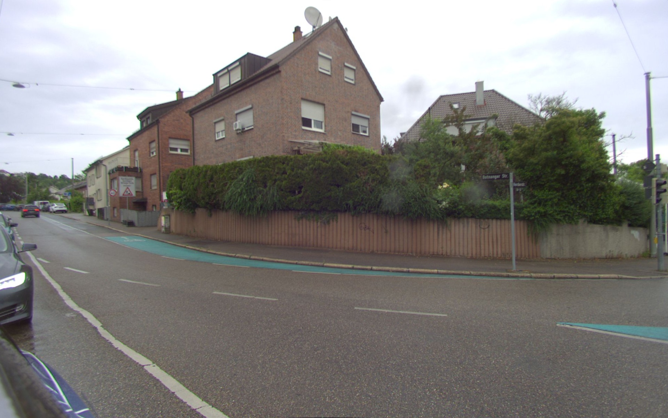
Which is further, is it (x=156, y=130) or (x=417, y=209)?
(x=156, y=130)

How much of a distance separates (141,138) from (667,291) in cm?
3716

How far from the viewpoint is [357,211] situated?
1459 centimetres

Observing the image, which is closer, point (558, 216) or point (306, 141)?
point (558, 216)

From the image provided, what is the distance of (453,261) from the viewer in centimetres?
1275

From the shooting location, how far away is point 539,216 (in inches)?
549

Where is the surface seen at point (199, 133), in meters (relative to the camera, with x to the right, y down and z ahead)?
(-9.22, -5.15, 24.68)

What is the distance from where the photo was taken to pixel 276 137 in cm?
1834

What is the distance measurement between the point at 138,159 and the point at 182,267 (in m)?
28.4

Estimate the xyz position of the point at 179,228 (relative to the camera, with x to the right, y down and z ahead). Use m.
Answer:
(-9.13, 1.22, 21.15)

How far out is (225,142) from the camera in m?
22.1

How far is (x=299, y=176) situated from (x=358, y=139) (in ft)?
28.5

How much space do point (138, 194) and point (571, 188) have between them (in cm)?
3392

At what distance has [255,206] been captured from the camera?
15.7m

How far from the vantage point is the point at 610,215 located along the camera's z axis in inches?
591

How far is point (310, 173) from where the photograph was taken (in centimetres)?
1460

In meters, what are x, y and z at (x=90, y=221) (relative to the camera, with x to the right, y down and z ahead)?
(-26.99, 1.44, 39.35)

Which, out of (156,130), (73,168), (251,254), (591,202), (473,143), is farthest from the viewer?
(73,168)

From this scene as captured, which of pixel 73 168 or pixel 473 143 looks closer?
pixel 473 143

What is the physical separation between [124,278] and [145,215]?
22144 mm

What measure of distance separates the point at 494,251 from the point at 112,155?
42.0 metres

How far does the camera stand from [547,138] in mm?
13432

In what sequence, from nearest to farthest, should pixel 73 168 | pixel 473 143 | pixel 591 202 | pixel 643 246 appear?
1. pixel 591 202
2. pixel 643 246
3. pixel 473 143
4. pixel 73 168
